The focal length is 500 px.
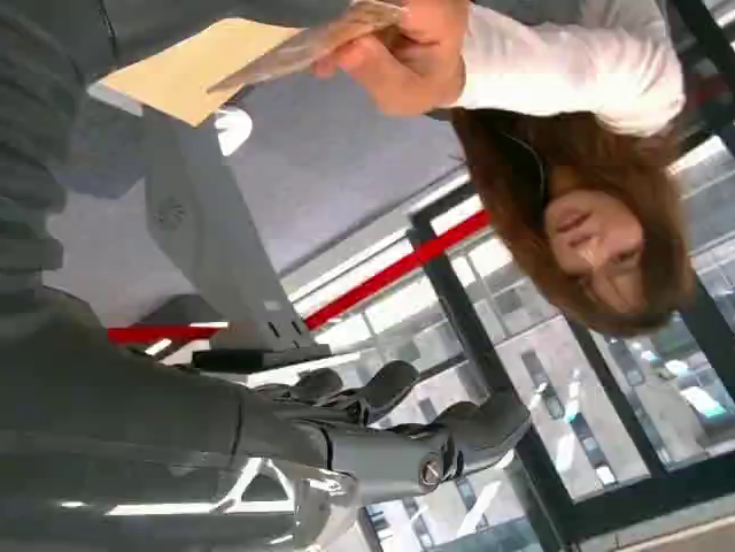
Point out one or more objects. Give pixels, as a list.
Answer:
- person (577, 220)

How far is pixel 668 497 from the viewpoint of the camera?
2839 millimetres

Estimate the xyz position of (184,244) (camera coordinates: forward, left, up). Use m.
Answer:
(1.328, 0.487, 0.084)

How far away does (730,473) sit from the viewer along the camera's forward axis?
271.1 cm

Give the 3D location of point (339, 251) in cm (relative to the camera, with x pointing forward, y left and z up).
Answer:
(371.6, 20.8, 18.3)

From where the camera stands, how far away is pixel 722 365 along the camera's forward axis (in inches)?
111.18

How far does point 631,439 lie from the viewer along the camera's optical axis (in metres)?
3.046

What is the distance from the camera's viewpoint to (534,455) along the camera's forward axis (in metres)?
3.279

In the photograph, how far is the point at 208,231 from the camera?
1.307m

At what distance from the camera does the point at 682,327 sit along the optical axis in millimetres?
2993

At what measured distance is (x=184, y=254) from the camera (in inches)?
52.16
